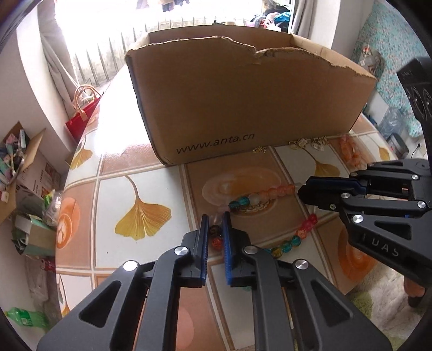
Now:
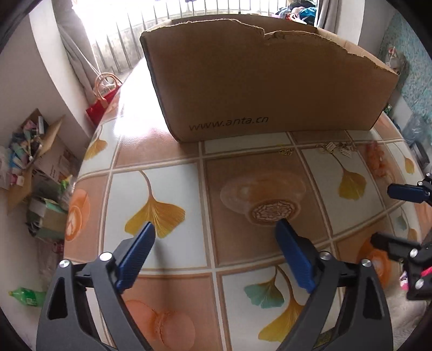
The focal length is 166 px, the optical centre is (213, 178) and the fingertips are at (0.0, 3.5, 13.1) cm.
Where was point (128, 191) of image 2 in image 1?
[115, 195]
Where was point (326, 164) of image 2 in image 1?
[299, 158]
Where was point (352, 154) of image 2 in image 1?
[324, 148]
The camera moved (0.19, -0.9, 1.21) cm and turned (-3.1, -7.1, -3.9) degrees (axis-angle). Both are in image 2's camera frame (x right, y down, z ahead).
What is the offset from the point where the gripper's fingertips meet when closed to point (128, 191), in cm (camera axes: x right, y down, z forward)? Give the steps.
In image 1: (115, 195)
Lens distortion: too large to triangulate
Estimated depth ≈ 14.0 cm
Right of the camera ≈ -8.0 cm
Down from the camera ≈ 1.2 cm
Offset = (right, down, depth) − fingertips = (-8.0, 1.2, 14.0) − (0.0, 3.5, 13.1) = (-8.0, -2.3, 0.9) cm
Is that point where the fingertips would close? no
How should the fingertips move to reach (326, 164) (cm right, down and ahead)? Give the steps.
In image 1: (299, 158)
Lens distortion: too large to triangulate
Estimated depth ≈ 14.1 cm
Right of the camera ≈ 11.5 cm
Down from the camera ≈ -1.4 cm
Offset = (right, down, depth) − fingertips = (11.5, -1.4, 14.1) − (0.0, 3.5, 13.1) = (11.5, -4.9, 1.0) cm
Is that point where the fingertips would close? no
